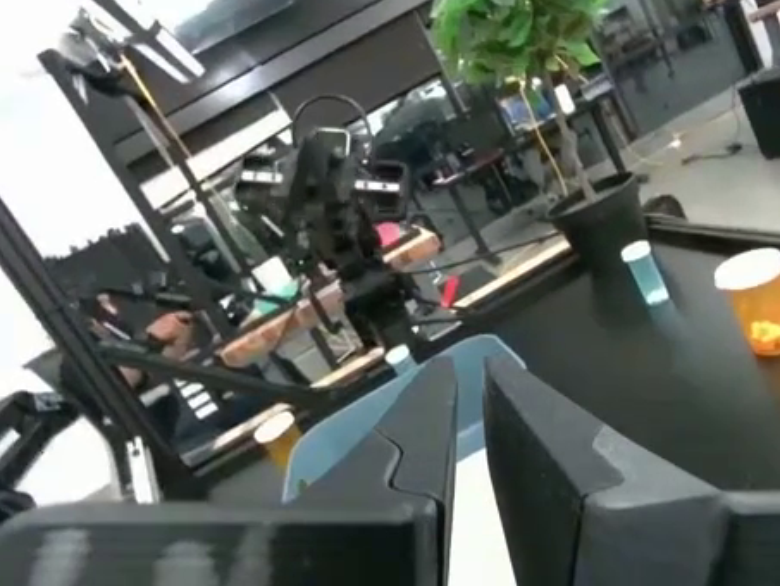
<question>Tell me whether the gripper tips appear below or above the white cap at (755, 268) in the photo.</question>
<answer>below</answer>
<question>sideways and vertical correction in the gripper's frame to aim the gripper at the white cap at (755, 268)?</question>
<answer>right by 22.4 cm, then down by 7.1 cm</answer>
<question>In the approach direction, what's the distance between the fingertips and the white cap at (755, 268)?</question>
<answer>28.0 cm</answer>
